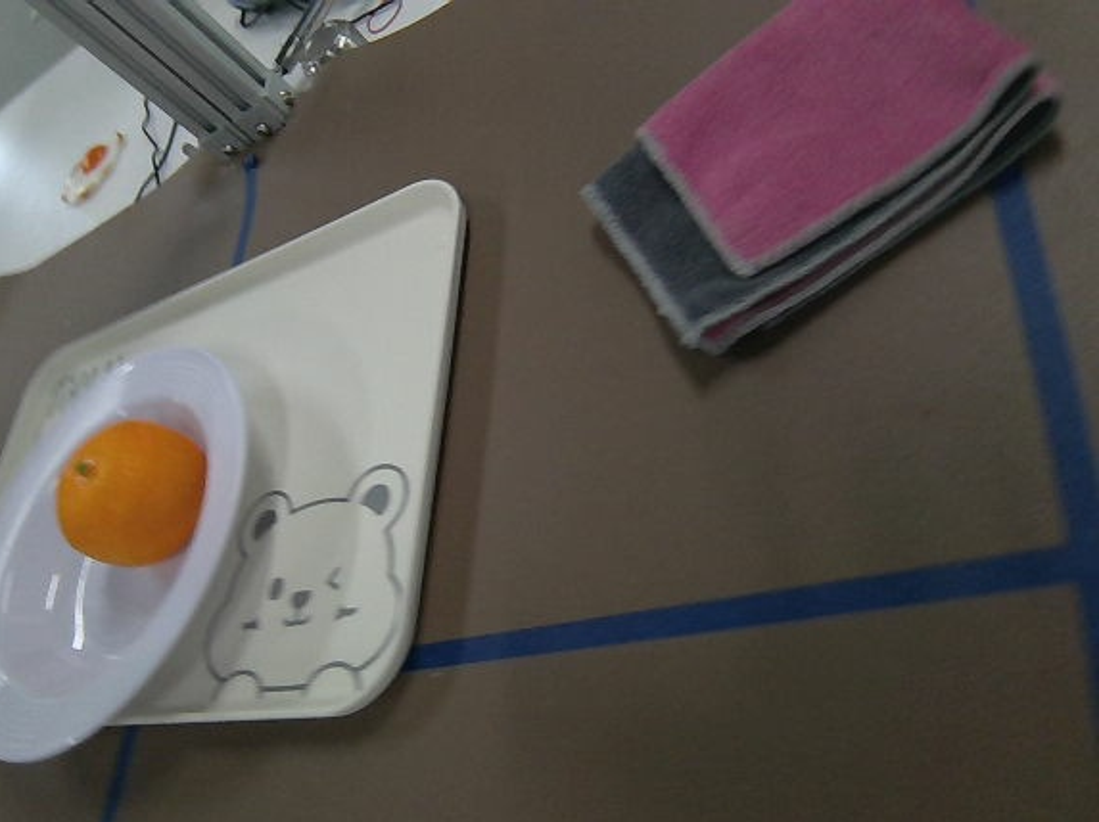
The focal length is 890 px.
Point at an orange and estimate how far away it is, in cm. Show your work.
Location: (129, 493)
Opposite edges: (112, 564), (147, 423)
Size in pixels = √((147 - 112)² + (564 - 423)²) = 145 px
Real size ≈ 7.1 cm
Depth = focal length × real size / size in pixels = 890 × 7.1 / 145 = 43.6 cm
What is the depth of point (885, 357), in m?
0.28
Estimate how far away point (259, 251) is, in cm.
53.6
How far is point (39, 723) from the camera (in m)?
0.43
